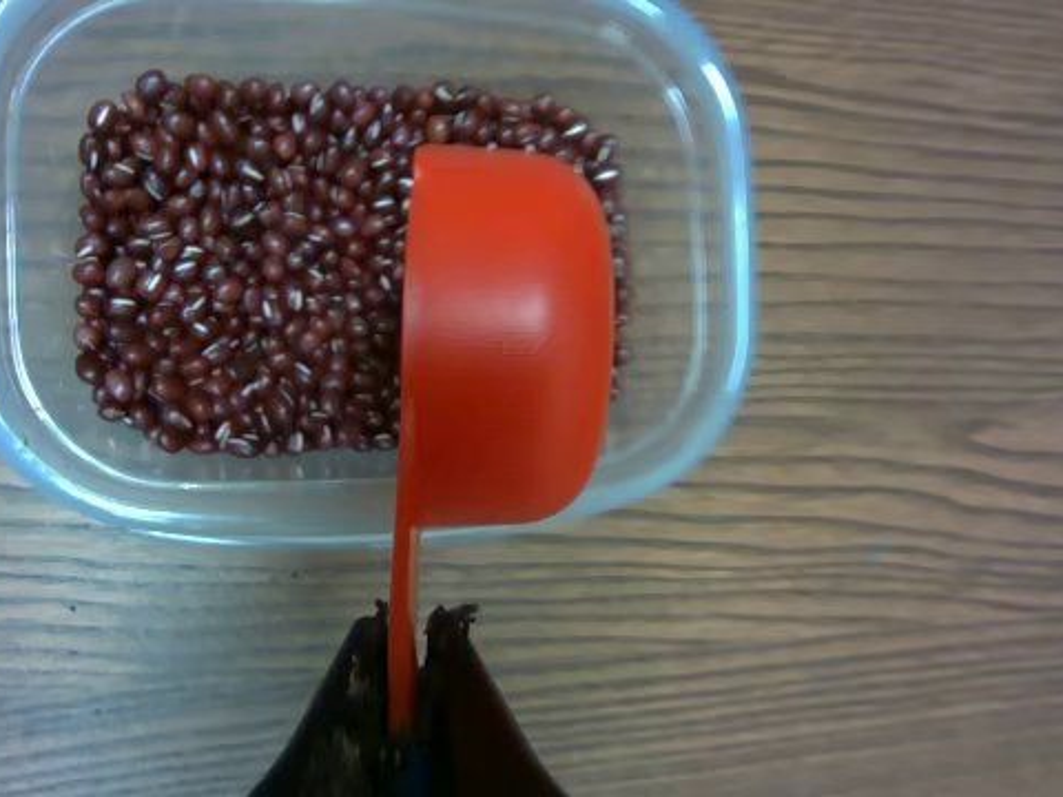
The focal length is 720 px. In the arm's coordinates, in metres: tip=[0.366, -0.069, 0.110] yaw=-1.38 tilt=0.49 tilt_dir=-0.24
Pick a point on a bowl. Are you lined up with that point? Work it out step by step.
Bowl: at (685, 142)
Going straight down, the gripper lands at: (340, 522)
Error right in the picture ≈ 0.070 m
Error up in the picture ≈ 0.092 m
Picture right, in the arm's axes = (cos(yaw), sin(yaw)) = (cos(-1.38), sin(-1.38)) = (0.190, -0.982)
Picture up, in the arm's axes = (-sin(yaw), cos(yaw)) = (0.982, 0.190)
Move = error right × picture right + error up × picture up = 0.070 × (0.190, -0.982) + 0.092 × (0.982, 0.190) = (0.104, -0.051) m
Goal = tip + move = (0.366, -0.069) + (0.104, -0.051) = (0.470, -0.120) m
Length of the move = √(0.104² + (-0.051)²) = 0.116 m
Lined up (within 0.02 m)? 0.116 ≥ 0.02, so no
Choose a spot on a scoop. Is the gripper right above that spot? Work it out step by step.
Scoop: at (508, 284)
Going straight down, the gripper lands at: (340, 522)
Error right in the picture ≈ 0.009 m
Error up in the picture ≈ 0.049 m
Picture right, in the arm's axes = (cos(yaw), sin(yaw)) = (cos(-1.38), sin(-1.38)) = (0.190, -0.982)
Picture up, in the arm's axes = (-sin(yaw), cos(yaw)) = (0.982, 0.190)
Move = error right × picture right + error up × picture up = 0.009 × (0.190, -0.982) + 0.049 × (0.982, 0.190) = (0.050, 0.000) m
Goal = tip + move = (0.366, -0.069) + (0.050, 0.000) = (0.416, -0.069) m
Length of the move = √(0.050² + 0.000²) = 0.050 m
Lined up (within 0.02 m)? 0.050 ≥ 0.02, so no
